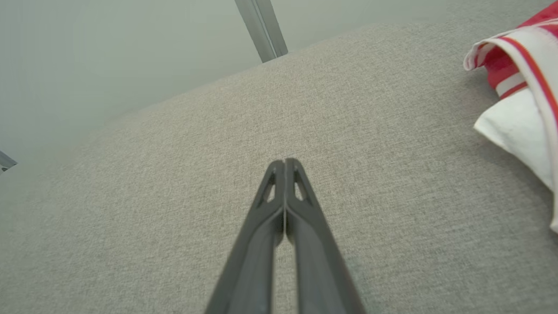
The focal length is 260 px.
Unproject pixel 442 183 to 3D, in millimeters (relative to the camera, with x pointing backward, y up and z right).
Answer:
(-158, -16, 98)

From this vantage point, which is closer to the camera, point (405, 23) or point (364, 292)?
point (364, 292)

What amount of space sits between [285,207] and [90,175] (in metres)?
0.331

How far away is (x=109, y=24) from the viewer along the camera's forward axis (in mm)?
592

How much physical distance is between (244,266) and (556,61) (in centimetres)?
18.4

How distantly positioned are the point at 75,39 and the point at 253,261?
31.37 inches

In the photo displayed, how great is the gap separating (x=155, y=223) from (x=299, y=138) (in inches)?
5.44

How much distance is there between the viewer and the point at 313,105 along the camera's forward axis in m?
0.249

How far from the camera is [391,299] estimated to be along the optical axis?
0.132 meters

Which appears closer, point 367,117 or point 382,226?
point 382,226

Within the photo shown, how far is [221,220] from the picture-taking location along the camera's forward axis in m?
0.194

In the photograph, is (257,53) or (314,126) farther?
(257,53)

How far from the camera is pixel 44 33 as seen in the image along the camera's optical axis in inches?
23.29

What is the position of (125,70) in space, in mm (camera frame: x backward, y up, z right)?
(-672, 229, -406)

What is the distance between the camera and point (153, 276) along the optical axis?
0.184 m

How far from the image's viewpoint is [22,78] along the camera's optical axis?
66.7 centimetres

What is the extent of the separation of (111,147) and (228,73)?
0.412 m

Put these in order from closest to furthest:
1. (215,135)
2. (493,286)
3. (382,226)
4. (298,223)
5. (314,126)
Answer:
(298,223), (493,286), (382,226), (314,126), (215,135)

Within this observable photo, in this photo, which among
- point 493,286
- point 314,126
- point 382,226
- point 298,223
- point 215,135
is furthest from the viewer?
point 215,135

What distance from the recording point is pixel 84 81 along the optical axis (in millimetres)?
684

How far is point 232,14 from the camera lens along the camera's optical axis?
23.41 inches

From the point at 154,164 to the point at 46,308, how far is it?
14.5 centimetres

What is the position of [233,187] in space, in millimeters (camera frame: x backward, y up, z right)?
(-213, -25, -37)
